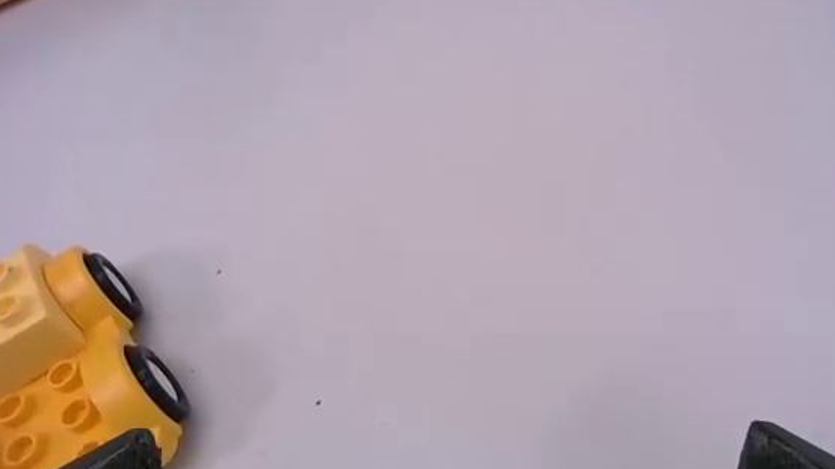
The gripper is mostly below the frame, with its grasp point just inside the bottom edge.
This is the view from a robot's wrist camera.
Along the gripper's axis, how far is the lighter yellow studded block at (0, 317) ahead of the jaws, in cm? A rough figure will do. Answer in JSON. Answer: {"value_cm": 7}
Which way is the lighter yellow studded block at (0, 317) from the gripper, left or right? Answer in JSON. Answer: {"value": "left"}
